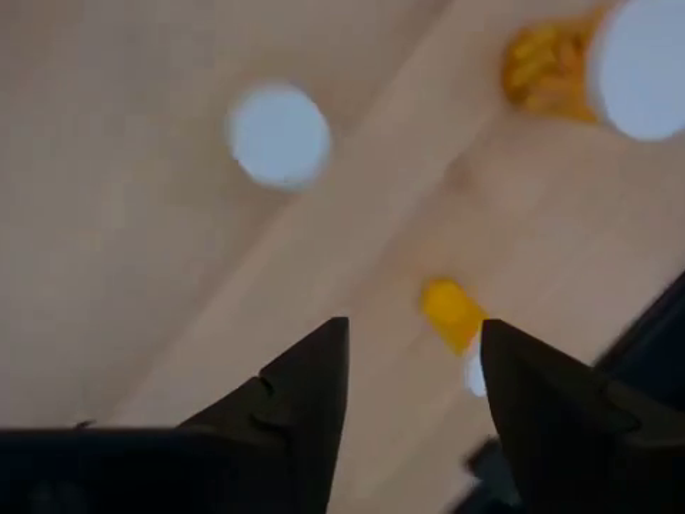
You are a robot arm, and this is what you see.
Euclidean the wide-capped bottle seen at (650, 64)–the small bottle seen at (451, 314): 0.122 m
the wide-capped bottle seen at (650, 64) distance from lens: 0.137 m
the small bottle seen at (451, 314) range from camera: 0.210 m
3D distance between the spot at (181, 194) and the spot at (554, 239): 0.185 m
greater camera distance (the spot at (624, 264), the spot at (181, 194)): The spot at (624, 264)
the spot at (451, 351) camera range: 0.255 m
